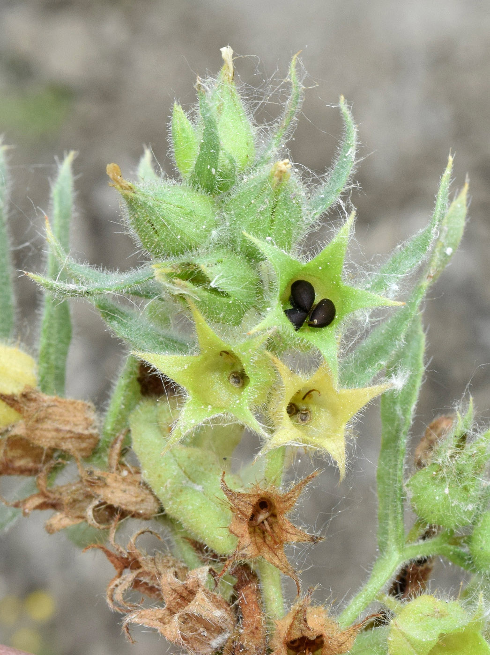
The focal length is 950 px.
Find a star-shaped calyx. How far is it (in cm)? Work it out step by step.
Pixel: (323, 293)
Edges: (313, 258), (335, 379)
Apparent span = √((335 - 313)² + (379 - 258)²) = 123 px
True span ≈ 1.1 cm
Distance from the camera = focal length × true span / apparent span = 950 × 1.1 / 123 = 8.5 cm
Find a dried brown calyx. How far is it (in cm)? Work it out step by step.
Pixel: (93, 496)
Edges: (11, 505), (149, 489)
Apparent span = √((149 - 11)² + (505 - 489)²) = 139 px
True span ≈ 1.5 cm
Distance from the camera = focal length × true span / apparent span = 950 × 1.5 / 139 = 10.3 cm
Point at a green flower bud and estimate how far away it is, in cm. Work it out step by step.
Pixel: (232, 116)
Edges: (221, 48), (242, 170)
Apparent span = √((242 - 221)² + (170 - 48)²) = 124 px
True span ≈ 1.3 cm
Distance from the camera = focal length × true span / apparent span = 950 × 1.3 / 124 = 10.0 cm
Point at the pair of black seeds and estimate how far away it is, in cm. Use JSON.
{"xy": [308, 308], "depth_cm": 8.9}
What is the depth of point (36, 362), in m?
0.119
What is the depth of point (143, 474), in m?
0.102
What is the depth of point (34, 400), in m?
0.109
